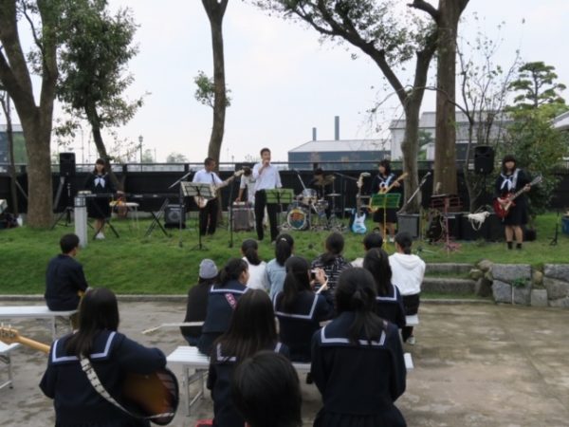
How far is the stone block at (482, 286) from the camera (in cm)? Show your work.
Endpoints: (483, 276), (483, 297)
Real size ≈ 30.7 cm
Apparent size = 297 - 276 = 21 px
Focal length ≈ 620 px
Distance from the camera = focal length × real size / apparent size = 620 × 30.7 / 21 = 906.4 cm
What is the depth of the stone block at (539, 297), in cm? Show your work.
Endpoints: (530, 297), (547, 297)
Real size ≈ 24.9 cm
Apparent size = 547 - 530 = 17 px
Distance from the camera = focal length × real size / apparent size = 620 × 24.9 / 17 = 908.1 cm
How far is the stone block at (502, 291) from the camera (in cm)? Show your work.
Endpoints: (500, 280), (500, 302)
Real size ≈ 31.7 cm
Apparent size = 302 - 280 = 22 px
Distance from the camera = focal length × real size / apparent size = 620 × 31.7 / 22 = 893.4 cm
